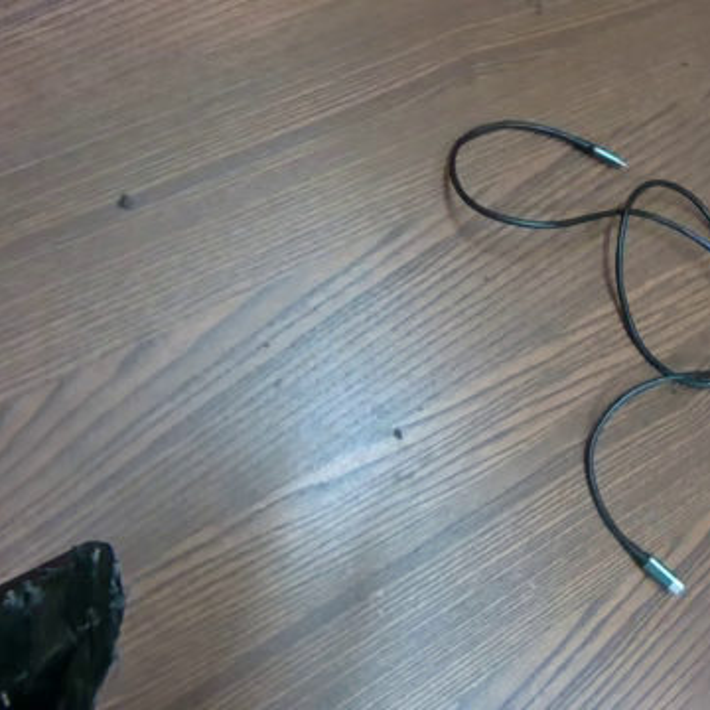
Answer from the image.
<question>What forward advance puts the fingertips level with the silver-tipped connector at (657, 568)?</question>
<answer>25.3 centimeters</answer>
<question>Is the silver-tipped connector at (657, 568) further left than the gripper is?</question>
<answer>nope</answer>
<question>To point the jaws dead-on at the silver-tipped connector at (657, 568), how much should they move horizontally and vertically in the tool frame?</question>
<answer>right: 14.5 centimeters and down: 24.6 centimeters</answer>
